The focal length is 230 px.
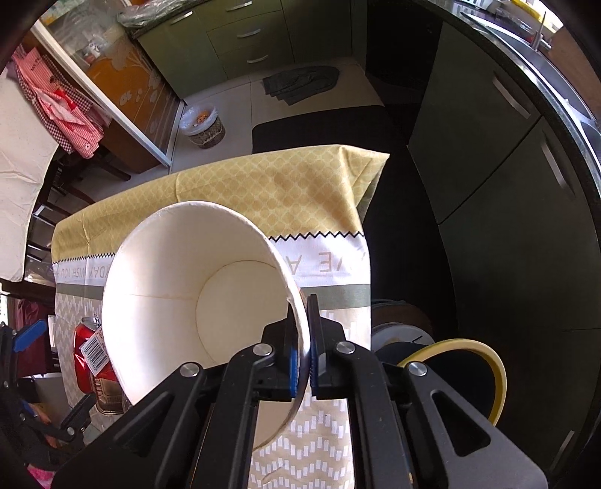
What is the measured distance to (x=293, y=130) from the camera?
1.145 meters

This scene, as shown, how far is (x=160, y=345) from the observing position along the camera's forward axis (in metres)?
0.150

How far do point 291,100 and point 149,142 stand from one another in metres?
0.875

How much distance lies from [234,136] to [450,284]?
133.2cm

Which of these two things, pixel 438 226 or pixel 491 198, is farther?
pixel 438 226

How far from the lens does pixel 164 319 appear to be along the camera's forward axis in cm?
15.9

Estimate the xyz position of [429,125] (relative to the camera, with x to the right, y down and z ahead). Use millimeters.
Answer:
(497, -470, 691)

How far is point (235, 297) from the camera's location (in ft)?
0.551

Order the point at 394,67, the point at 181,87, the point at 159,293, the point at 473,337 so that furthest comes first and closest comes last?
the point at 181,87 > the point at 394,67 > the point at 473,337 > the point at 159,293

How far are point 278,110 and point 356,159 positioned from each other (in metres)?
1.227

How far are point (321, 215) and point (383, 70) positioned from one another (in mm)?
1174

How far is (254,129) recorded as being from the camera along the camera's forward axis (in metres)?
1.185

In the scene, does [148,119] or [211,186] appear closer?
[211,186]

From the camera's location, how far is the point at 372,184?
0.244m

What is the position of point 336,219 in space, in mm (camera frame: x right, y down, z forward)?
(38, -29, 235)

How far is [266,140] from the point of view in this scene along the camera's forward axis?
114.8 centimetres

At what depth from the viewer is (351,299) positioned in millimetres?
225
